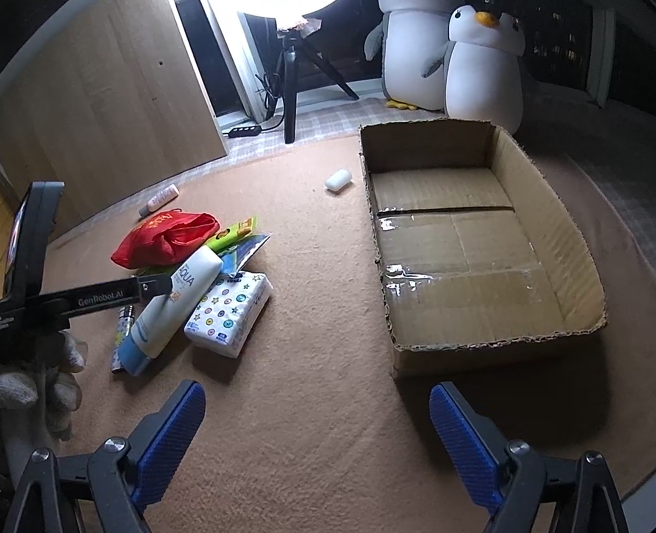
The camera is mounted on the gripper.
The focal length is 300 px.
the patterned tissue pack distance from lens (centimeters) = 24
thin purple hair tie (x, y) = Not found
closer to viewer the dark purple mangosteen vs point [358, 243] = Not in frame
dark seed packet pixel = Not visible
